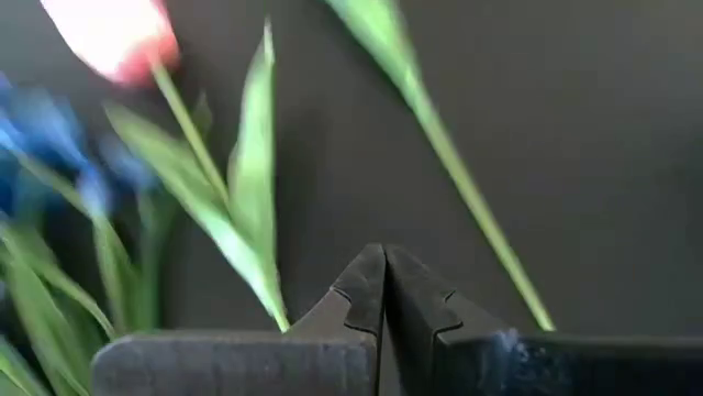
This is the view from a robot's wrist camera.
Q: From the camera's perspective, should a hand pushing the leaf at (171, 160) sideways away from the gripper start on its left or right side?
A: right
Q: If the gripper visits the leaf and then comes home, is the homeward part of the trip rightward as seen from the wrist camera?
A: yes
